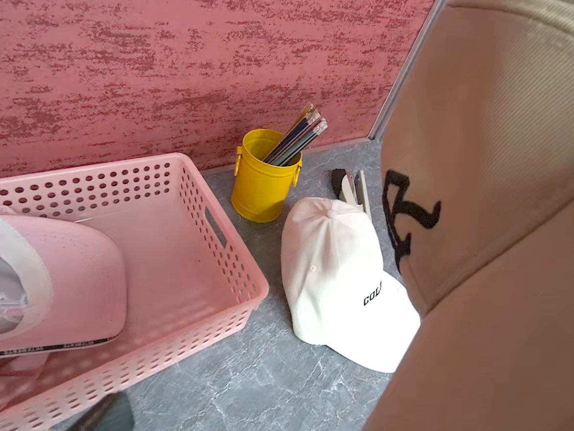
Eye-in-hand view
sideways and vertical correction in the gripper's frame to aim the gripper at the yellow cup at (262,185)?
Left 3.7 centimeters; down 10.0 centimeters.
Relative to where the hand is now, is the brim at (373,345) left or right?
Right.
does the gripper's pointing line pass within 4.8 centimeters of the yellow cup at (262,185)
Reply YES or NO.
NO.
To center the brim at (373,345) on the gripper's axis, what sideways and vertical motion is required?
Right 12.0 centimeters; down 26.2 centimeters.
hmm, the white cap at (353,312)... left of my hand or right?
Right.
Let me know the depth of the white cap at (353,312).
~43.8 centimeters.
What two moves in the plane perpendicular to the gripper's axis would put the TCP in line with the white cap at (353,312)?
Right 9.0 centimeters; down 21.3 centimeters.
